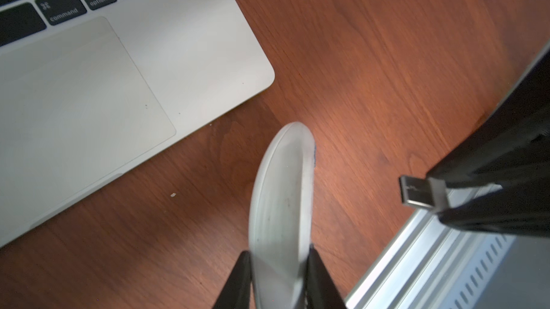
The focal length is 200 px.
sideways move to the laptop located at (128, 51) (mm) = left by 102
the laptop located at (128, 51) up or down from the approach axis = up
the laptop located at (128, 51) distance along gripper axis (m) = 0.085
